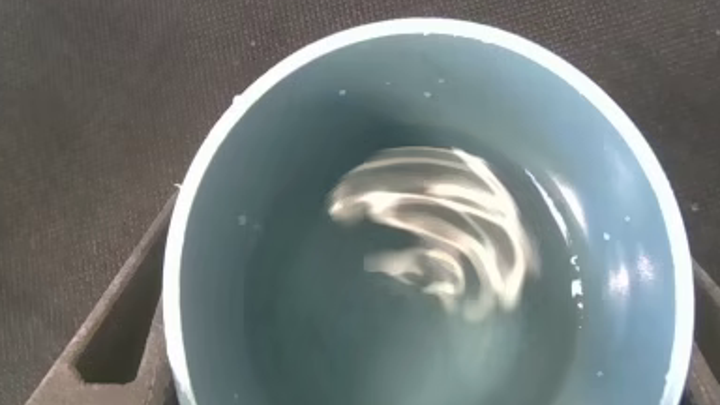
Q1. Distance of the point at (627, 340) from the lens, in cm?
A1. 9

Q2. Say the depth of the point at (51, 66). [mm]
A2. 203

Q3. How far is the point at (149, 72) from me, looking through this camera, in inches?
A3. 8

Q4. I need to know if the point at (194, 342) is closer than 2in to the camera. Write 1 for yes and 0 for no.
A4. 0

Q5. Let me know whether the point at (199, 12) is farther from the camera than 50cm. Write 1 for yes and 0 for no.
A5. 0

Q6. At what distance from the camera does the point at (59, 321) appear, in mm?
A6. 187

